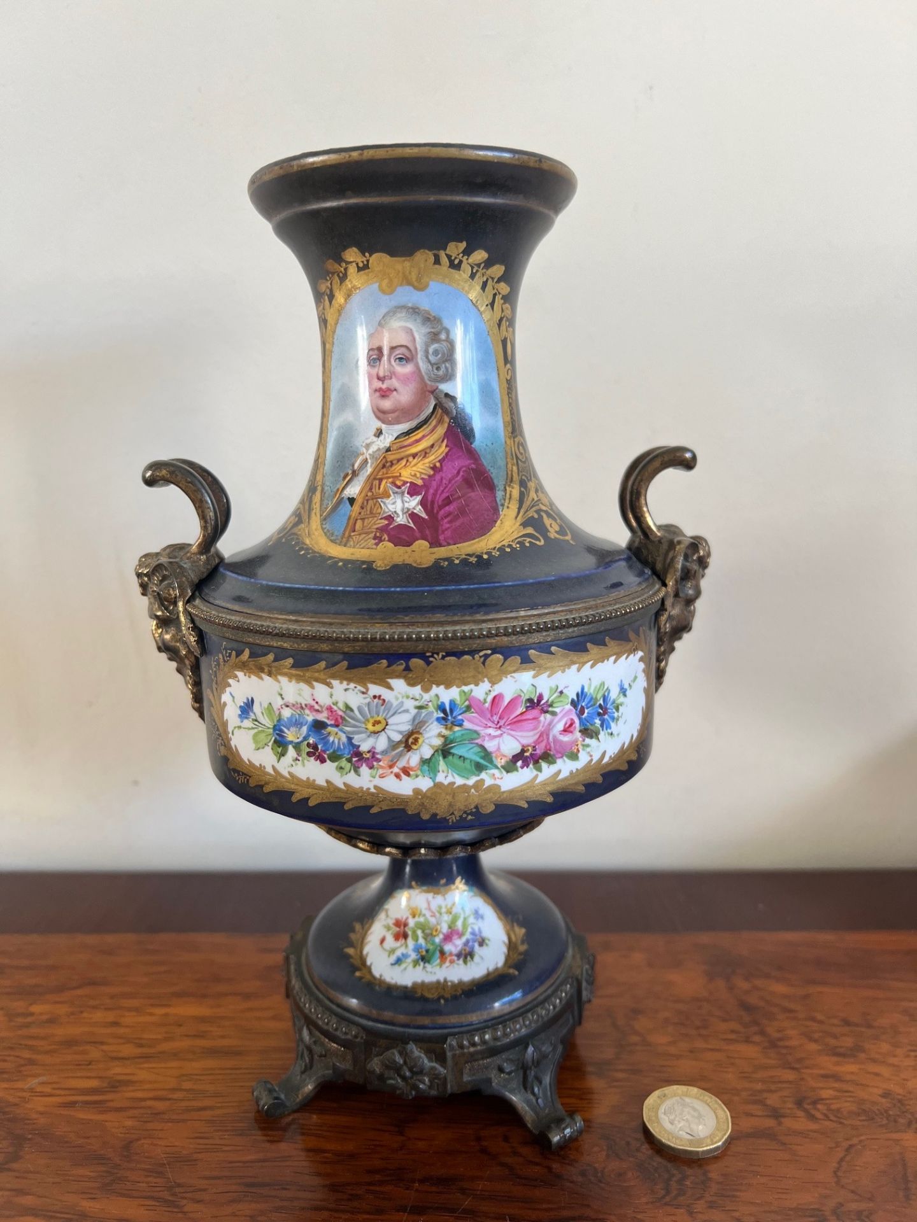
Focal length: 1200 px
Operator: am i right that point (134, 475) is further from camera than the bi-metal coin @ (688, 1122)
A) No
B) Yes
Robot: B
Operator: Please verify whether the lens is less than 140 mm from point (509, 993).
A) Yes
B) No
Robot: B
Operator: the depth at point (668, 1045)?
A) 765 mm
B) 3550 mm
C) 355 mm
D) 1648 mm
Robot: C
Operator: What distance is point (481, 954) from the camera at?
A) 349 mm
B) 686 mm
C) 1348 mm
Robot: A
